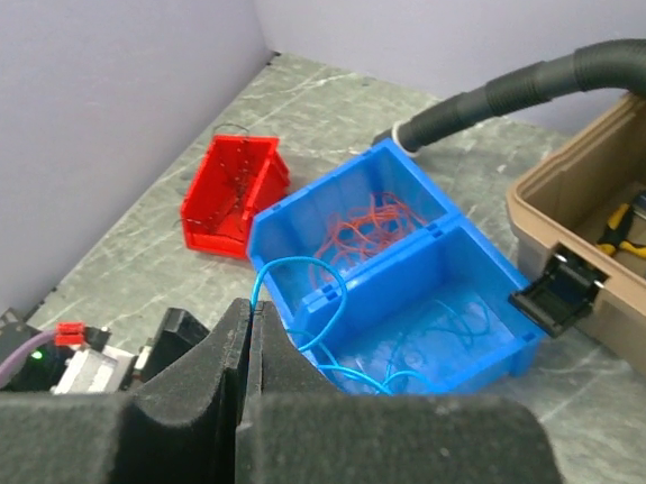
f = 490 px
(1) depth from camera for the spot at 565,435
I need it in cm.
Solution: Looks like 52.4 centimetres.
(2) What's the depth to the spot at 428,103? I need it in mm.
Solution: Approximately 811 millimetres.
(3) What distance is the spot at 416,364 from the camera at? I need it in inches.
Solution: 23.4 inches from the camera.
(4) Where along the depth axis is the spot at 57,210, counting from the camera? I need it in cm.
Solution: Roughly 78.5 centimetres from the viewpoint.
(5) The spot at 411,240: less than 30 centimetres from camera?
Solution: no
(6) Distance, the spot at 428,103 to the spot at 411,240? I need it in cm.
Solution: 34.6 centimetres or so.
